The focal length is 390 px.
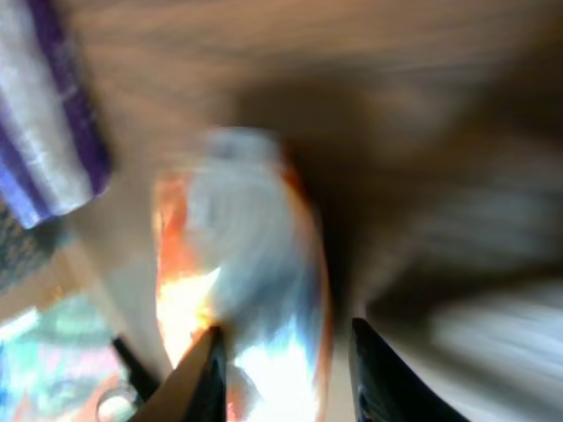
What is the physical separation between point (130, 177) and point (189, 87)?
0.100 meters

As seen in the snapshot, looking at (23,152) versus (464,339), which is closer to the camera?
(464,339)

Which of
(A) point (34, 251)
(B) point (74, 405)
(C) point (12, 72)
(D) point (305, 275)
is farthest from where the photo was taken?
(B) point (74, 405)

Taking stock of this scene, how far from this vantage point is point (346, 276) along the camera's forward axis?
0.320ft

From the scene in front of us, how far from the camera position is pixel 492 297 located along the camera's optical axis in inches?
2.68

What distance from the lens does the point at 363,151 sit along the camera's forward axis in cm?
7.6

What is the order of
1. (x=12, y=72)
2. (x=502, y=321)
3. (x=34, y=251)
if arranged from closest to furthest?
(x=502, y=321)
(x=12, y=72)
(x=34, y=251)

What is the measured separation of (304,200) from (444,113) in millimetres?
38

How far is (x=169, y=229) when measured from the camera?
0.324 ft

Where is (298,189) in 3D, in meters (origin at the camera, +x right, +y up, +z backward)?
(0.004, 0.005, -0.090)

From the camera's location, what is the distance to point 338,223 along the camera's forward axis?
0.091 m

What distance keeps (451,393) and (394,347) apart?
0.015 metres

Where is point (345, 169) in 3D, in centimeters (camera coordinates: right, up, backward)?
(1.3, 0.9, -8.2)

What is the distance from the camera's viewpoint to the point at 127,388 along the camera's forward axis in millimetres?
575

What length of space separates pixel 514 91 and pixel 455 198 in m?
0.019

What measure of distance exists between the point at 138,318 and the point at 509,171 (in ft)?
1.325

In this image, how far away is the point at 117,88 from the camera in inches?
6.34

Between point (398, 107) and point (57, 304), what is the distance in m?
1.080

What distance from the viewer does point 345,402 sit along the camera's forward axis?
127 mm

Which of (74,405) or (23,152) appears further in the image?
(74,405)

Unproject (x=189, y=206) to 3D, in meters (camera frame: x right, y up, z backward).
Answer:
(-0.022, 0.001, -0.095)

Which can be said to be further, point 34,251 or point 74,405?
point 74,405

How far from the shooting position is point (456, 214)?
6.7 cm
